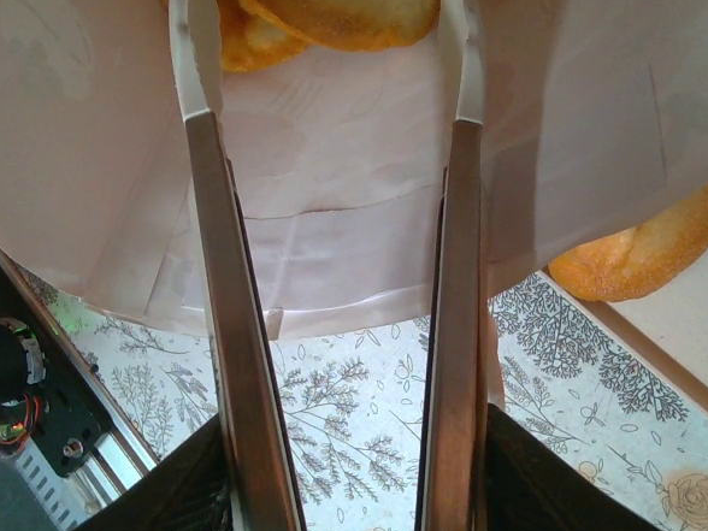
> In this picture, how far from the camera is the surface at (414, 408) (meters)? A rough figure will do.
around 0.27 meters
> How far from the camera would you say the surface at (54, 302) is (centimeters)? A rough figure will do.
around 37 centimeters
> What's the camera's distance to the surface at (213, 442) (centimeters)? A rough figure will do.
around 8 centimeters
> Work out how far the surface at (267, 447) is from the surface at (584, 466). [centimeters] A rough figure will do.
around 23 centimeters
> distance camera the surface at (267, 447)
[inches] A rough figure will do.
around 3 inches
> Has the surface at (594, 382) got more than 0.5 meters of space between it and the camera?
no
